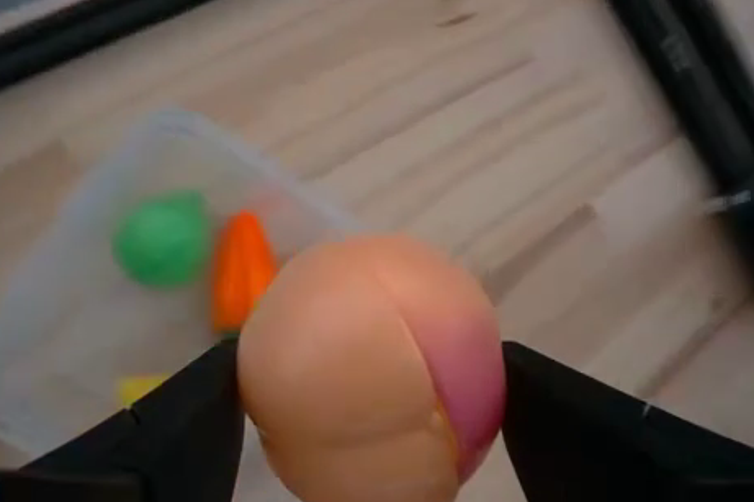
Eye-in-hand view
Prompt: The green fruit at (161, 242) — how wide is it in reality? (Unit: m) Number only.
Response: 0.048

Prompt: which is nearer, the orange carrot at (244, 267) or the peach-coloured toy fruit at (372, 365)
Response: peach-coloured toy fruit

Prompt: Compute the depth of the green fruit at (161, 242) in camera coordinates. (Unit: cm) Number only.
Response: 26.1

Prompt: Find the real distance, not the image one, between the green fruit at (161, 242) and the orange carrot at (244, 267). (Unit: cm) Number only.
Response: 4.4

